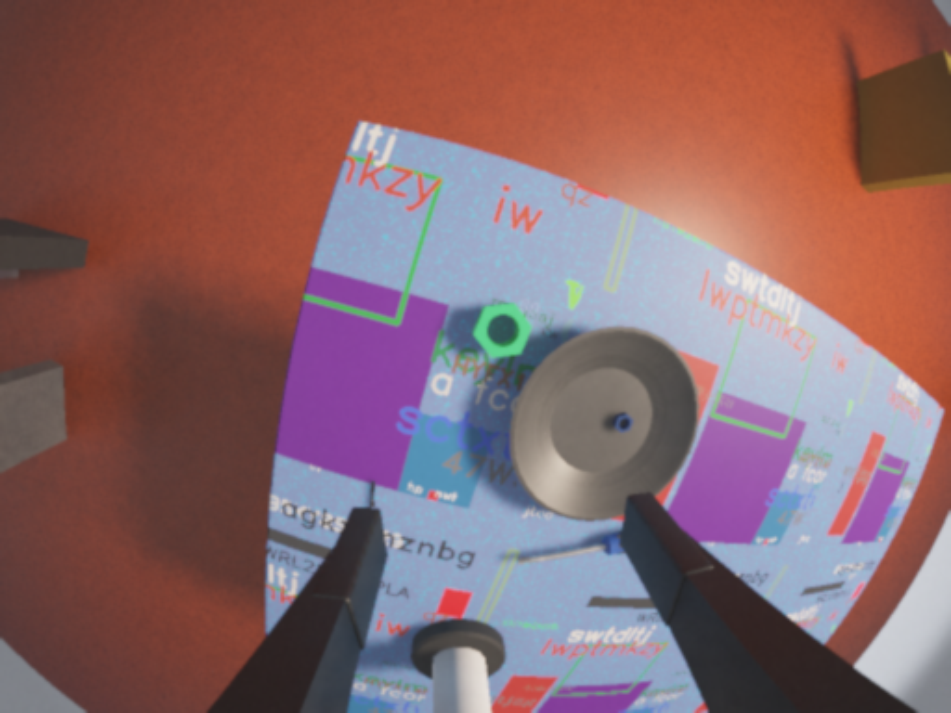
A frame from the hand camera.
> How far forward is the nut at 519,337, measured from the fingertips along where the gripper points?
around 147 millimeters
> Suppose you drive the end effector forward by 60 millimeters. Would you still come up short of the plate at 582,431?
yes
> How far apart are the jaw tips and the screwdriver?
around 223 millimeters
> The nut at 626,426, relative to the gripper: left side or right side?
right
